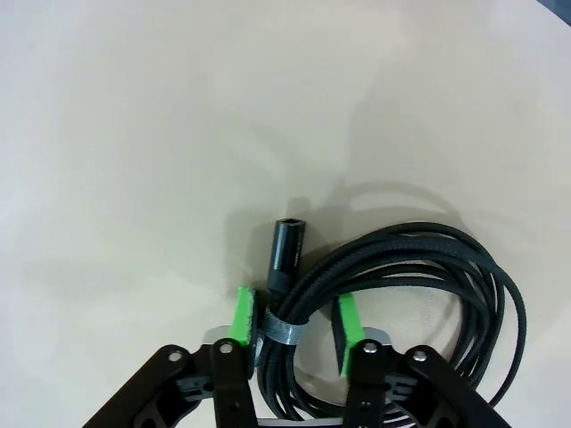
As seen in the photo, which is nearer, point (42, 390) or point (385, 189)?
point (385, 189)

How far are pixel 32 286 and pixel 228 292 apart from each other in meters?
0.142

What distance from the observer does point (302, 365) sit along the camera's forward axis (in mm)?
167

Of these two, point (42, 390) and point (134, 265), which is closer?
point (134, 265)

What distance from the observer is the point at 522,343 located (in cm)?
13.9

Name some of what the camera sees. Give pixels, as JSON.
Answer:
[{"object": "black cable coil", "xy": [419, 295]}]

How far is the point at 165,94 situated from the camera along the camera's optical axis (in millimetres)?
130

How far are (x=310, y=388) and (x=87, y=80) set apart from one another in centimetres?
20.6

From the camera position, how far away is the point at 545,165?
0.421 ft

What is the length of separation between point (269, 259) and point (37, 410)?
1.005ft

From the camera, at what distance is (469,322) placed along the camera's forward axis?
0.151 meters

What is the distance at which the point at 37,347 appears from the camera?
183 millimetres

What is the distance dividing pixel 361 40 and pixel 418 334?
14.9 cm

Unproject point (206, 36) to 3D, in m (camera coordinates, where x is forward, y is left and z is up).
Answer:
(0.122, 0.035, 0.080)

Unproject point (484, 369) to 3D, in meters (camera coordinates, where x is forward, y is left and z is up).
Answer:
(0.155, -0.119, -0.089)

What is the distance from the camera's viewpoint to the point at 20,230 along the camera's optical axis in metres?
0.155

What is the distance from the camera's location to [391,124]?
129mm
